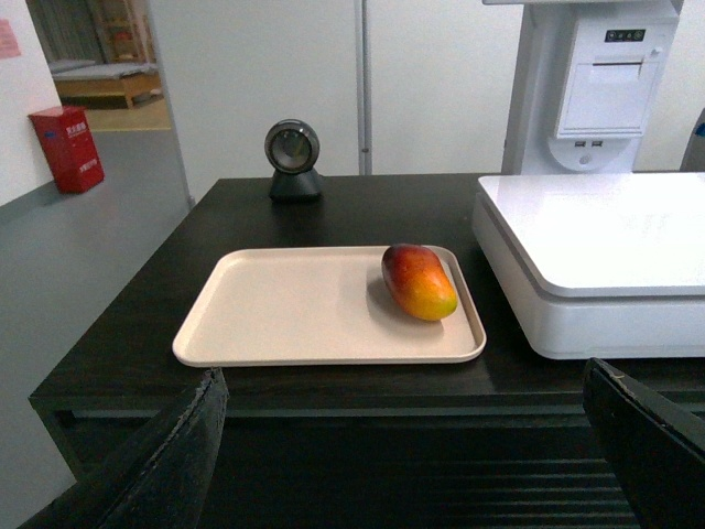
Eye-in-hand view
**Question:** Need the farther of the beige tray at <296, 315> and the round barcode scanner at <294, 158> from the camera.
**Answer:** The round barcode scanner is more distant.

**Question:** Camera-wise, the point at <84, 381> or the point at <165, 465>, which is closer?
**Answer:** The point at <165, 465> is nearer.

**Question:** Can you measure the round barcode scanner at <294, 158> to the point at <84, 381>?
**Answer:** Looks like 47.9 cm.

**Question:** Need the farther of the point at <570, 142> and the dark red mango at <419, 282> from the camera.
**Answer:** The point at <570, 142> is farther.

